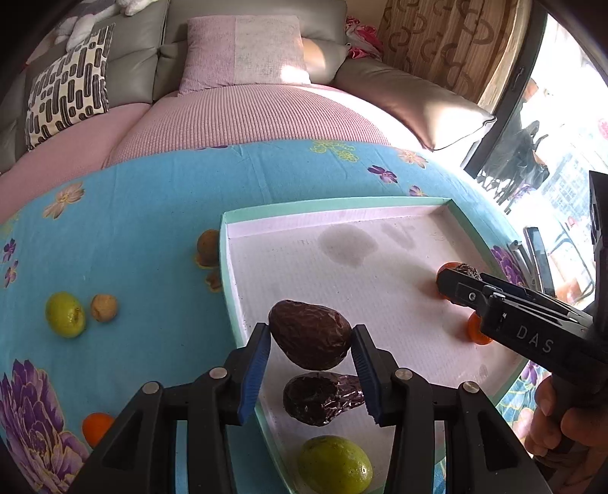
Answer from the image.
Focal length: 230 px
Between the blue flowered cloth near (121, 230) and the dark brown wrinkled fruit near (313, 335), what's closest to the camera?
Going with the dark brown wrinkled fruit.
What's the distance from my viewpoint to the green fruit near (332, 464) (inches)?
That's 3.6 in.
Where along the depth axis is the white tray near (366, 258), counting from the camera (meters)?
The depth is 0.213 m.
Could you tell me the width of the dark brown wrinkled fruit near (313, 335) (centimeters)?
Best guess: 4.1 cm.
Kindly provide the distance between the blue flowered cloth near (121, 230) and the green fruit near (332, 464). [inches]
approx 10.4 in
